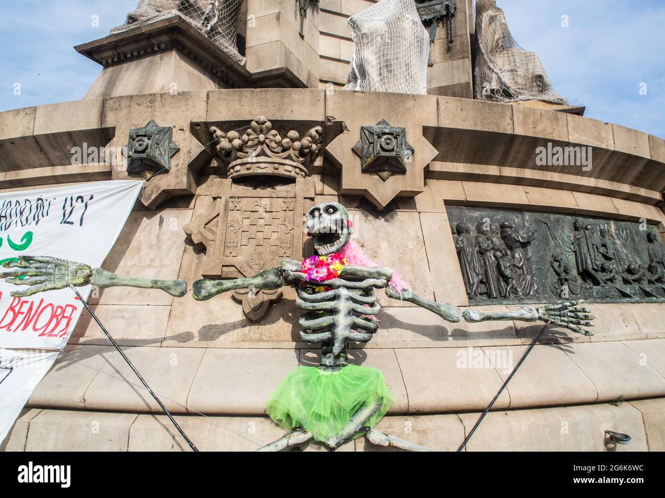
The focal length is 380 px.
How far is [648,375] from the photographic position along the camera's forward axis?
14.5 feet

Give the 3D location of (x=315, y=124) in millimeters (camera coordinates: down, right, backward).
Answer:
(-1667, -224, -5105)

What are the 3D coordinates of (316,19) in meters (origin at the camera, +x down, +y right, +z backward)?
(-6.11, -0.42, -10.16)

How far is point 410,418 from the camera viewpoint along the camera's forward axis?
370 cm

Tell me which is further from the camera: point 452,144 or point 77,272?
point 452,144

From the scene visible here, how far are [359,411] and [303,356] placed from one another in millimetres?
1002

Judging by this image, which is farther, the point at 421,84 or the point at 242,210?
the point at 421,84

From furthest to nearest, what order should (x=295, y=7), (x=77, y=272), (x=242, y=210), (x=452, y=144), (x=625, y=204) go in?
(x=295, y=7) → (x=625, y=204) → (x=452, y=144) → (x=242, y=210) → (x=77, y=272)

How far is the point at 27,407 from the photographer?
12.8 ft

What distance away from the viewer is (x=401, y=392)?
374 centimetres

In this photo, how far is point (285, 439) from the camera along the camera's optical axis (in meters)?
3.20

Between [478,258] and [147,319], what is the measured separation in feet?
14.6

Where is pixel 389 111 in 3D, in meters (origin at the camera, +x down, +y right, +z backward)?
(-1.89, 0.79, -5.27)

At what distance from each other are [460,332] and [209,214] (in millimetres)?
3435

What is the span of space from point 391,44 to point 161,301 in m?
6.25

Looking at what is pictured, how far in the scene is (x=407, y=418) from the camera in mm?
3702

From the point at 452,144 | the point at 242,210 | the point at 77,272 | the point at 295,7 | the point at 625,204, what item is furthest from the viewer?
the point at 295,7

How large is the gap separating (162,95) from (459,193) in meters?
4.57

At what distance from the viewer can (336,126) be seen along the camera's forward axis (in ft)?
16.7

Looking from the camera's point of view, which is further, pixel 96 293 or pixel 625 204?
pixel 625 204

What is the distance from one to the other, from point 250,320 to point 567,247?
16.5 feet
